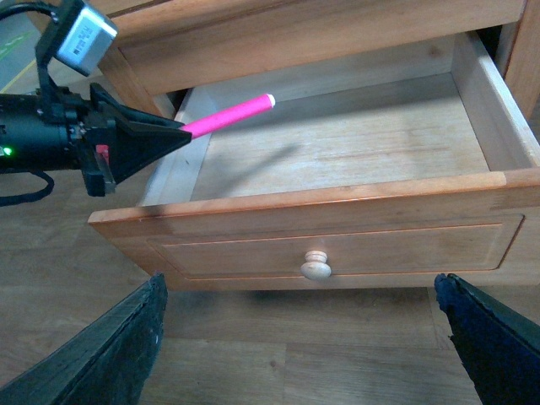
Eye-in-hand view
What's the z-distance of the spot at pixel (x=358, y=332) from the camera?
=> 562 millimetres
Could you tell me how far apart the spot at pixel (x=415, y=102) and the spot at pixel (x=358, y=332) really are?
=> 373 millimetres
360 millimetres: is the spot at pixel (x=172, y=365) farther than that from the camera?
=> yes
